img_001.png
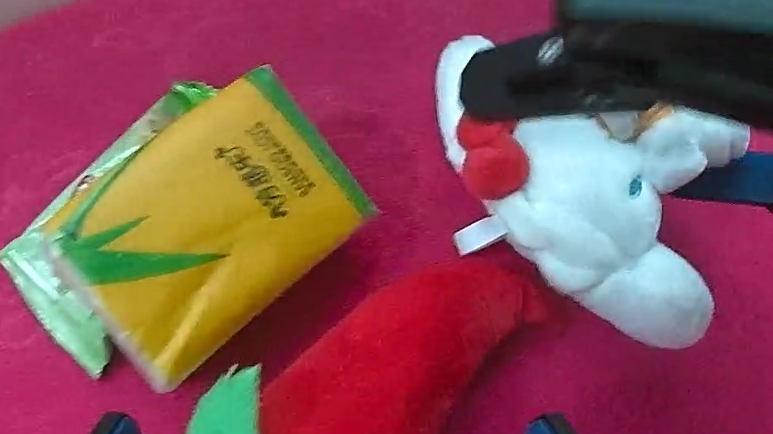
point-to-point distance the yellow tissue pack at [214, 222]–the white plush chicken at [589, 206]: 9.4 cm
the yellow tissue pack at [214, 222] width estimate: 4.7 cm
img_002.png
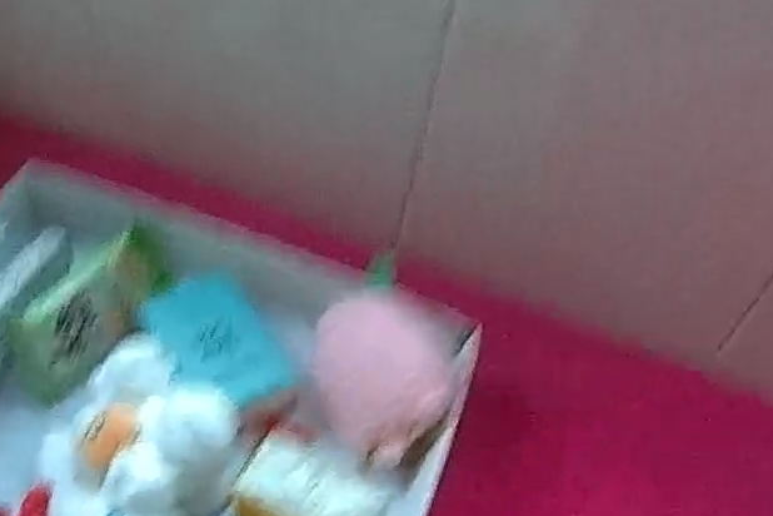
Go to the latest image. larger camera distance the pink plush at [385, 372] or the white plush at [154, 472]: the pink plush
